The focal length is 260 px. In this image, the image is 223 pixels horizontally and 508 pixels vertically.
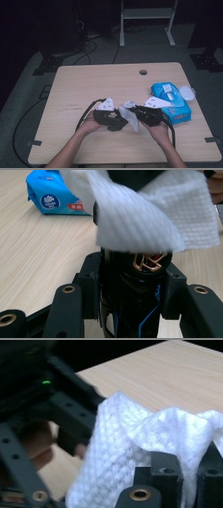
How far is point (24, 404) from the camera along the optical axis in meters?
0.15

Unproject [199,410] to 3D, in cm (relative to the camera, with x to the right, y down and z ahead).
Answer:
(13.4, -2.0, 38.5)

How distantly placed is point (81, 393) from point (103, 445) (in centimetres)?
7.4

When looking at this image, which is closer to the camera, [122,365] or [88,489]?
[88,489]

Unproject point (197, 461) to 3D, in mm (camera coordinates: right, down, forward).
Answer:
(28, 12, 82)

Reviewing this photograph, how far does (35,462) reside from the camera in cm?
19.8

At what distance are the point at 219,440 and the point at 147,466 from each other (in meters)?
0.03

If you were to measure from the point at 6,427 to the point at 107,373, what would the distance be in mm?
406

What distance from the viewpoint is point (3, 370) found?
13.8 centimetres

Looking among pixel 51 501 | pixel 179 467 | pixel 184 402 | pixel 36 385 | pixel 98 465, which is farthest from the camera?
pixel 184 402

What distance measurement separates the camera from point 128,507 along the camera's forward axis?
64 millimetres

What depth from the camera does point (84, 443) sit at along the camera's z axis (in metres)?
0.17

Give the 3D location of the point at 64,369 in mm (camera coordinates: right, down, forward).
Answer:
(-28, -34, 171)

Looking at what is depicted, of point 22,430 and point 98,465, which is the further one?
point 22,430

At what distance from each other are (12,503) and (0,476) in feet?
0.06

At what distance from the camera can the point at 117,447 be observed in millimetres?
99

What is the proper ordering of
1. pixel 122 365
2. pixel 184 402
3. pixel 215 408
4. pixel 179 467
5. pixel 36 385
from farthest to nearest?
pixel 122 365 → pixel 184 402 → pixel 215 408 → pixel 36 385 → pixel 179 467

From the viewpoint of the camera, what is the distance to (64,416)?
16.3cm

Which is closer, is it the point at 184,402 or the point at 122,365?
the point at 184,402

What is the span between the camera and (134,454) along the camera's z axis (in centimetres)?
9.5

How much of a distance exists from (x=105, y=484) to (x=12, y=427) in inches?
2.99

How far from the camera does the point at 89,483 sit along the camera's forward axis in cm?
10.2

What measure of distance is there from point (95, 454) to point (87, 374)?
1.485 feet
